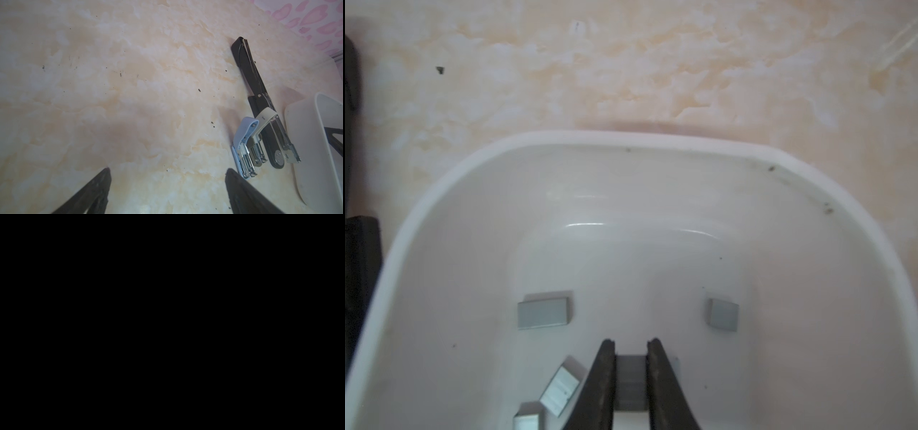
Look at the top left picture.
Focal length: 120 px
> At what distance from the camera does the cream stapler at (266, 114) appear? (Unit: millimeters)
193 mm
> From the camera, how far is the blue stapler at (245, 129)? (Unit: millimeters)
191 mm
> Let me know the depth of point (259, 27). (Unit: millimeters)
399 mm
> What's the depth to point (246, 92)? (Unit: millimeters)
288 mm
